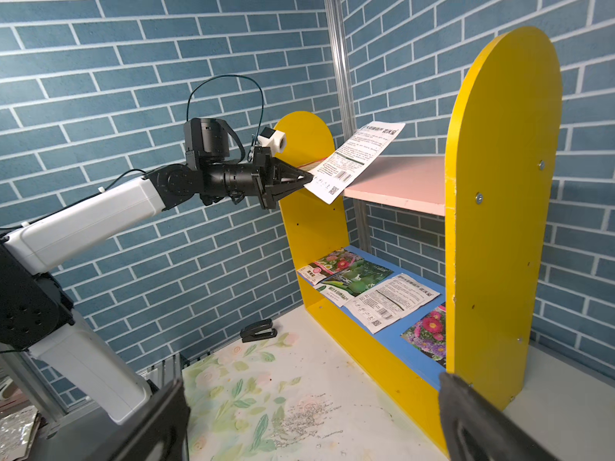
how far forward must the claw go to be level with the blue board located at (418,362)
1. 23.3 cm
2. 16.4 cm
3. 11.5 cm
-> 1
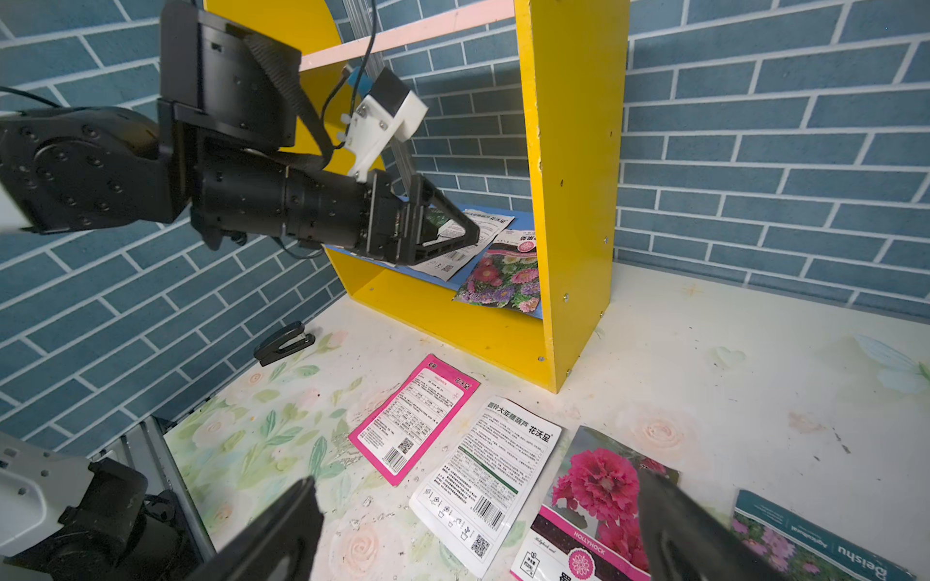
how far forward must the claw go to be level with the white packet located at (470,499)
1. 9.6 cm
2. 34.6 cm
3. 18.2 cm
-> 3
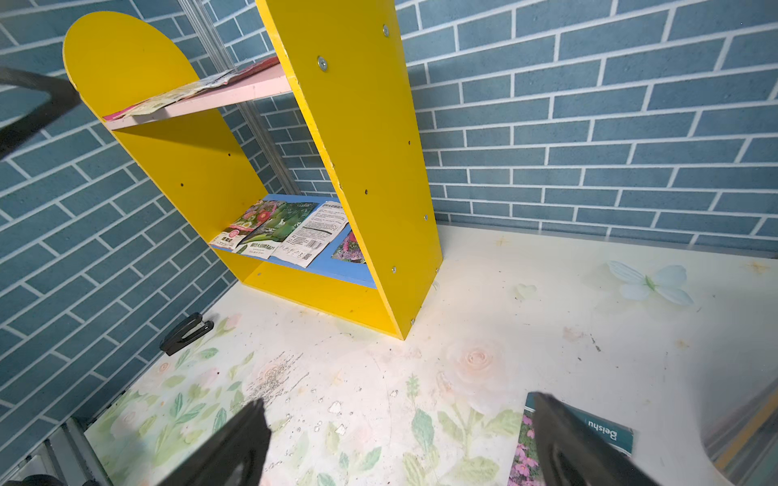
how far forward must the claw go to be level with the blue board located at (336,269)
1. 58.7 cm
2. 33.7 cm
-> 2
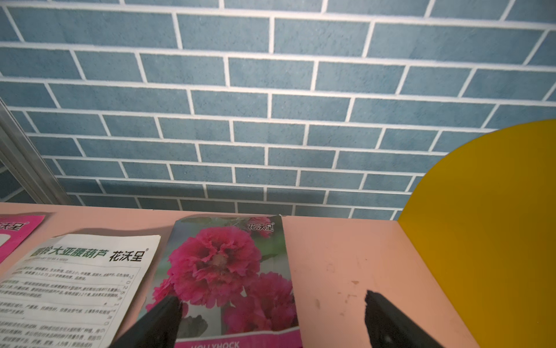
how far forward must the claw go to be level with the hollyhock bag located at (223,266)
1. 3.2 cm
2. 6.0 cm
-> 2
